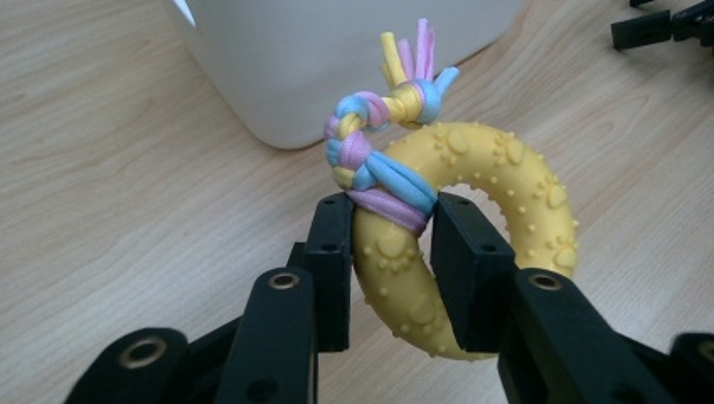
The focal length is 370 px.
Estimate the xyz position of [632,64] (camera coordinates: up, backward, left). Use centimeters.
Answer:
(12.2, -32.1, -24.4)

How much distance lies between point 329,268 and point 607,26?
40.6 centimetres

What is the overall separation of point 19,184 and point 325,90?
0.217 meters

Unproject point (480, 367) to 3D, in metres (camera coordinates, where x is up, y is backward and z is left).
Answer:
(-0.095, -0.209, -0.071)

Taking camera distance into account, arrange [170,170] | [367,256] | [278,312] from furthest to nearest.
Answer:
[170,170], [367,256], [278,312]

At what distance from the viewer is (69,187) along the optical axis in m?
0.245

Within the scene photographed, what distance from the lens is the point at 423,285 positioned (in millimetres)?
86

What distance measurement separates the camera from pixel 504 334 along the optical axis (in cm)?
7.0

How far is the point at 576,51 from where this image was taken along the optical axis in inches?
12.84

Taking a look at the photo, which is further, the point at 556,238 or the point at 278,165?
the point at 278,165

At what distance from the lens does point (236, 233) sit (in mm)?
236

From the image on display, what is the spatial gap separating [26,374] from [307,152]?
0.670 ft

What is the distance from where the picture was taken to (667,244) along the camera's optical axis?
0.245 meters

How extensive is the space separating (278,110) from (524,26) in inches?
10.26

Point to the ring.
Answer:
(516, 180)

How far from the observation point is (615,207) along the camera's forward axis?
0.839ft

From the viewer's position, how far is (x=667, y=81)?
0.314m

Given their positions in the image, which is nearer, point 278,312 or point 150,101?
point 278,312
